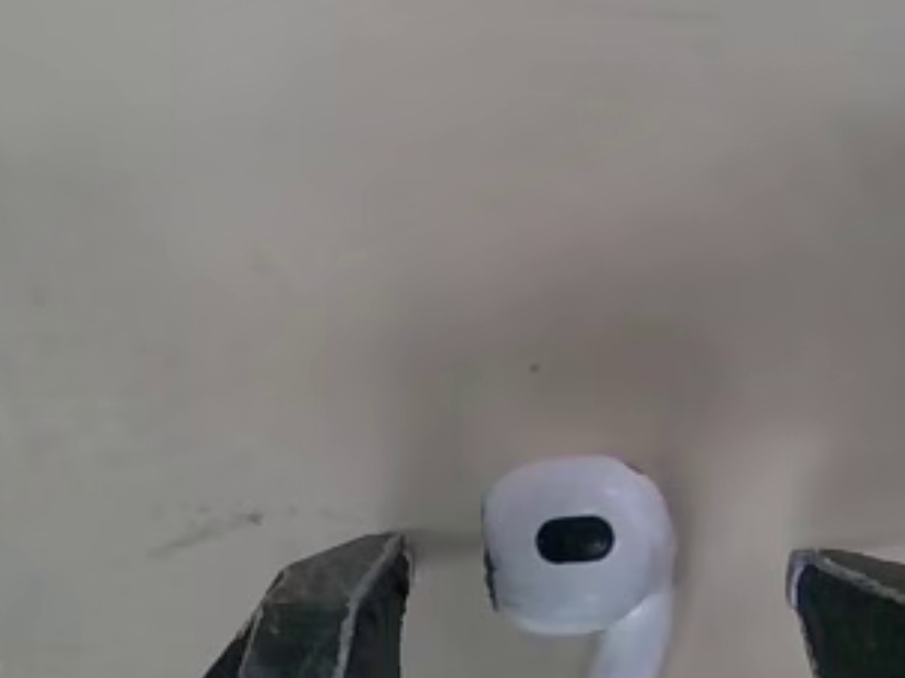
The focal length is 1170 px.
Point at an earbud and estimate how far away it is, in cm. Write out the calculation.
Location: (577, 533)
Edges: (512, 621), (670, 621)
Apparent span = 670 - 512 = 158 px
True span ~ 1.5 cm
Distance from the camera = focal length * true span / apparent span = 1170 * 1.5 / 158 = 11.1 cm
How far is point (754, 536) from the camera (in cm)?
10.7
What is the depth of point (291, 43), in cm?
9.2
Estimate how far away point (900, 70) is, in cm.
9.4
